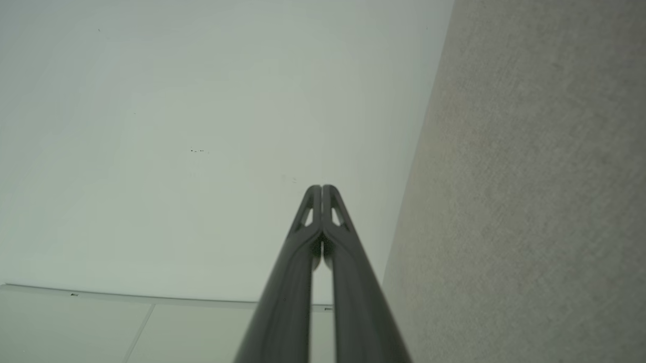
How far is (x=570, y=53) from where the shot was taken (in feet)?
0.463

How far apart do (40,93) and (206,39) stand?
48.4 centimetres

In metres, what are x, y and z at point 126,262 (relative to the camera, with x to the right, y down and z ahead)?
(-0.791, 0.327, 1.007)

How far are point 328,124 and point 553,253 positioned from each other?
50.9cm

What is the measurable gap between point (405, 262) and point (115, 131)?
0.772 meters

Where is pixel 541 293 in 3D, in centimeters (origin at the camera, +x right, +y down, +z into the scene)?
(14.3, 7.4, 16.4)

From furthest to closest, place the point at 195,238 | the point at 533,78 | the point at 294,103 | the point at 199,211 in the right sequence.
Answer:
the point at 195,238 > the point at 199,211 > the point at 294,103 > the point at 533,78

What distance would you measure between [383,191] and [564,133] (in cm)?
58.6

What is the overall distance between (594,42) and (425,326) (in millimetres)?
349

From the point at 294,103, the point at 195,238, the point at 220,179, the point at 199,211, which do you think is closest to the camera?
the point at 294,103

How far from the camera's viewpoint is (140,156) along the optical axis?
0.700 m

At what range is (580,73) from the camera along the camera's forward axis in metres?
0.136

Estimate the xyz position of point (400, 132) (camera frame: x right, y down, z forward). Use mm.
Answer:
(186, -118, 615)

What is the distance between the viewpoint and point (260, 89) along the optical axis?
1.869 feet

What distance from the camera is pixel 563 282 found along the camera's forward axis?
148 mm

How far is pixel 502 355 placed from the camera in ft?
0.657

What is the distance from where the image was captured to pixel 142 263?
3.310 feet

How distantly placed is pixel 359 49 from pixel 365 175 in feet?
1.037

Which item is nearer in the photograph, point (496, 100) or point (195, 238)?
point (496, 100)

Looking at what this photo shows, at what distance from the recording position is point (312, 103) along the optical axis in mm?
582

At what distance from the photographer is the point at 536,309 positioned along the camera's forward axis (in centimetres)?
16.7

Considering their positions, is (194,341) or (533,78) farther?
(194,341)

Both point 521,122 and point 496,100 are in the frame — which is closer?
point 521,122
